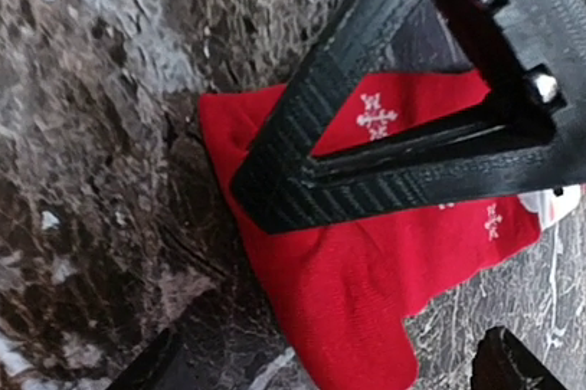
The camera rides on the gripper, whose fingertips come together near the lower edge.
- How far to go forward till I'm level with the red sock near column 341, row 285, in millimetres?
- 17 mm.
